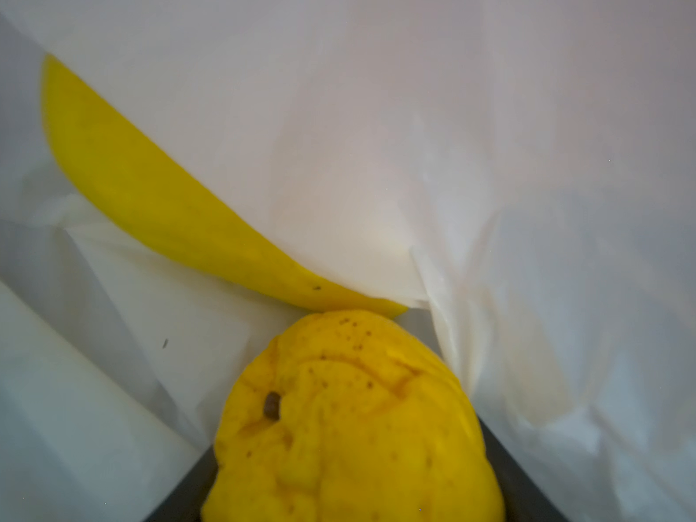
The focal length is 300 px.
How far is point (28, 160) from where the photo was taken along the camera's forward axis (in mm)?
107

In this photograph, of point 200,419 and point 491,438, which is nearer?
point 491,438

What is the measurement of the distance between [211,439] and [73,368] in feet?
0.159

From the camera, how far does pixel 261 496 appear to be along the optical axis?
0.058m

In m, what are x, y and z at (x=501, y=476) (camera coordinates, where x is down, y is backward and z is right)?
(0.043, -0.063, 0.033)

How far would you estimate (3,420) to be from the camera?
0.289ft

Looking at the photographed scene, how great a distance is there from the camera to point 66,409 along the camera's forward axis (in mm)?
93

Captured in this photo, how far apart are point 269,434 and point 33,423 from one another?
0.079m

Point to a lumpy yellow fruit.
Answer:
(355,410)

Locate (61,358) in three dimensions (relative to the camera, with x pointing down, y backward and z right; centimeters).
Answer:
(2.9, -9.7, -9.1)

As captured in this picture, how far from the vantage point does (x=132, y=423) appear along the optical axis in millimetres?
95

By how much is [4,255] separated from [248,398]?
100 mm

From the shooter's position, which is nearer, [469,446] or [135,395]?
[469,446]

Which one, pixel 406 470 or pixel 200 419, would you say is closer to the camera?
pixel 406 470

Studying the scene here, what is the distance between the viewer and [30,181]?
0.350 ft

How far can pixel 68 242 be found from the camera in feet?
0.347

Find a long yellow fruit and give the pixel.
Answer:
[149,199]

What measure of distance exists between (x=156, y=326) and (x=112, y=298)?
0.017 m

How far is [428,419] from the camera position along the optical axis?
6.2 cm
